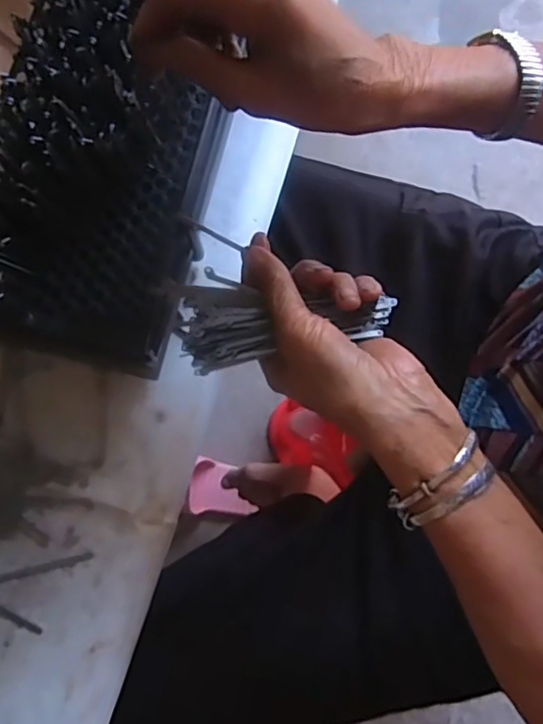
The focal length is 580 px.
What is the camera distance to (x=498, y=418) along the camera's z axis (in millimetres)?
401

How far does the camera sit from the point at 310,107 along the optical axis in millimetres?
278

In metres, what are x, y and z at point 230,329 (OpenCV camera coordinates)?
(-0.024, -0.023, 0.343)

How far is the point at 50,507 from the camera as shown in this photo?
43.5 centimetres

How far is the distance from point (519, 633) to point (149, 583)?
0.246 meters

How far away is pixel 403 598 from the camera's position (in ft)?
1.551

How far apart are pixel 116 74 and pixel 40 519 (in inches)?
12.18

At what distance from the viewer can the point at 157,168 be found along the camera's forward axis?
0.377m

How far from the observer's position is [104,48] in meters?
0.336

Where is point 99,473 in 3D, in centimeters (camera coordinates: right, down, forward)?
(-12.6, 7.6, 43.8)

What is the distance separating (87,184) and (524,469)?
33.3cm

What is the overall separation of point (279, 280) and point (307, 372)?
0.191 feet

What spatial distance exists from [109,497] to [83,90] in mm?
277

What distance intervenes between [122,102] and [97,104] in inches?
0.59

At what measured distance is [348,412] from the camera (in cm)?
29.7

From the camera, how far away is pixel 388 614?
1.550 feet

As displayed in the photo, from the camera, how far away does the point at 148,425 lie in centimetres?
44.2

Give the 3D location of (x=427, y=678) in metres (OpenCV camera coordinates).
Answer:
(0.116, 0.230, 0.460)

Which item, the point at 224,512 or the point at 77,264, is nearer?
the point at 77,264
